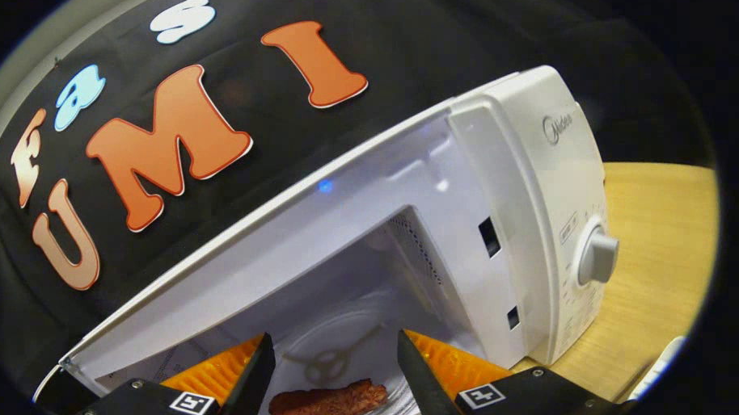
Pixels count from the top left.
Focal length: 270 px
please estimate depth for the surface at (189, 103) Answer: Approx. 428 mm.
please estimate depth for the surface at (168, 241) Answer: Approx. 435 mm.
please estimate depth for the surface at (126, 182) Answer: Approx. 384 mm.
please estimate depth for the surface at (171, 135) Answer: Approx. 421 mm.
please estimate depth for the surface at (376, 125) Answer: Approx. 584 mm.
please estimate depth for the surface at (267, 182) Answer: Approx. 502 mm.
